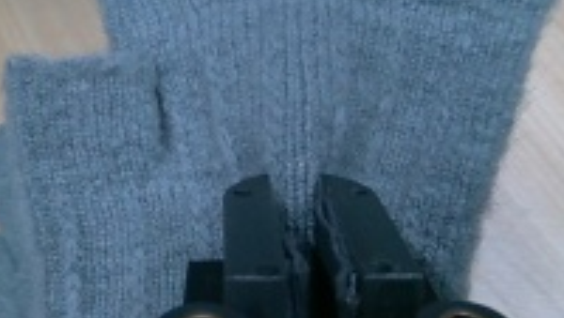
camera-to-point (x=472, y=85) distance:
10.0 centimetres
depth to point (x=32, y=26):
24.5 centimetres
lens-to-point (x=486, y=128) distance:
9.9 centimetres
